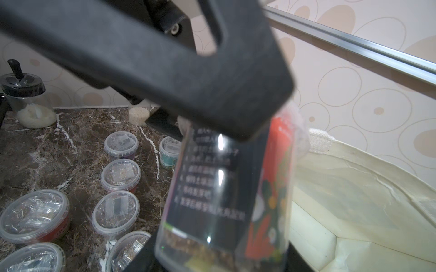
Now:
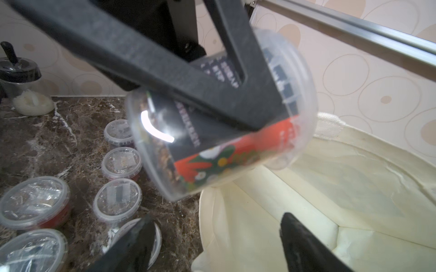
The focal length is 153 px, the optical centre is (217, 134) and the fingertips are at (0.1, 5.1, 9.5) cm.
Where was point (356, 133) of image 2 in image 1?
[345, 147]
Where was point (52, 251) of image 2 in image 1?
[50, 265]
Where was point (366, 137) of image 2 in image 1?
[355, 152]
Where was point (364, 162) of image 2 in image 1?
[355, 174]
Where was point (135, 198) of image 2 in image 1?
[133, 210]
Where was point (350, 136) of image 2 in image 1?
[340, 150]
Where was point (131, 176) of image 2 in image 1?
[129, 188]
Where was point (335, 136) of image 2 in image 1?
[326, 150]
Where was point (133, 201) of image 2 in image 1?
[131, 213]
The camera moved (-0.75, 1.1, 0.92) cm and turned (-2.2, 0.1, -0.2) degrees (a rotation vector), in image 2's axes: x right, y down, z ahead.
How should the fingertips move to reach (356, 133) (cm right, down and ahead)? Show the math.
Same point in image 1: (345, 147)
Lens distortion: small
Without the rotation = (345, 147) rotated by (2.2, -0.1, 0.2) degrees = (344, 142)
Shift in x = 344 − 356 = -12 px
Pixels from centre = 344 − 217 = 127 px
Depth = (focal length × move right − pixels from centre × move ahead) / shift = (153 × (-0.75) − 127 × 0.92) / (-12) = (-114.75 − 116.84) / (-12) = -231.59 / (-12) = 19.3 cm
Right of the camera ≈ 17.7 cm
Down from the camera ≈ -0.2 cm
Offset = (right, down, depth) − fingertips = (17.7, -0.2, 19.3) − (0.1, 5.1, 9.5) = (17.6, -5.3, 9.8) cm
If I closed now, would that point be between the fingertips? no
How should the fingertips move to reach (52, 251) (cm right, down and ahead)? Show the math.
Same point in image 1: (50, 265)
Lens distortion: small
Without the rotation = (50, 265) rotated by (2.2, -0.1, 0.2) degrees = (54, 255)
Shift in y = 255 − 251 = 4 px, too small to triangulate
Depth ≈ 19.4 cm
Right of the camera ≈ -21.0 cm
Down from the camera ≈ 13.9 cm
Offset = (right, down, depth) − fingertips = (-21.0, 13.9, 19.4) − (0.1, 5.1, 9.5) = (-21.1, 8.8, 9.9) cm
If I closed now, would that point be between the fingertips? no
